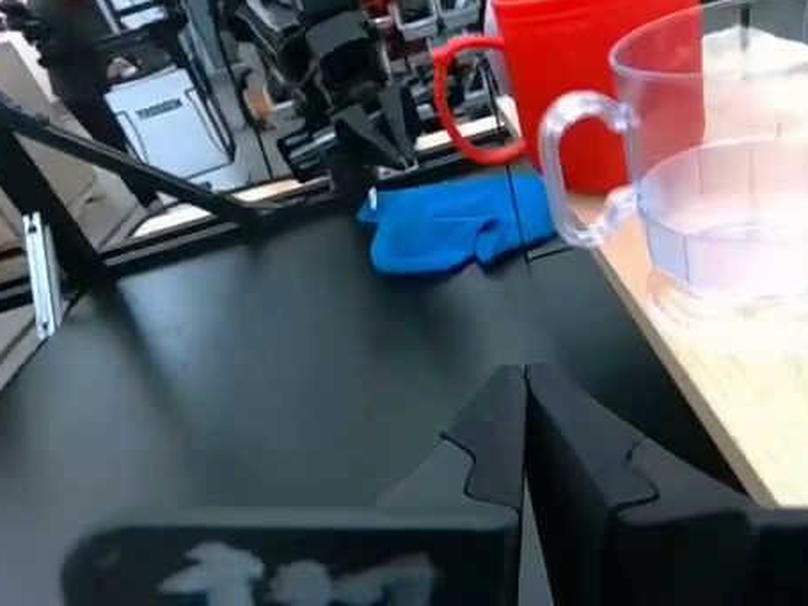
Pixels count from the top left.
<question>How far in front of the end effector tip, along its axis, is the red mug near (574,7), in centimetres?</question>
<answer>14.7 centimetres</answer>
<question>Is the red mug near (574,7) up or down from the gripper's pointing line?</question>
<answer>up</answer>
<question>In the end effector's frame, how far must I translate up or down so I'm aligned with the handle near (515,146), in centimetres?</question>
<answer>up 2.1 centimetres</answer>
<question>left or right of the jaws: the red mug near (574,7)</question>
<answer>right</answer>
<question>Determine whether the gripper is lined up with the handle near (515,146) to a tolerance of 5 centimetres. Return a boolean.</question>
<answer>true</answer>
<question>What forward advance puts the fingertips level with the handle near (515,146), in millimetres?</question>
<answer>196 millimetres</answer>
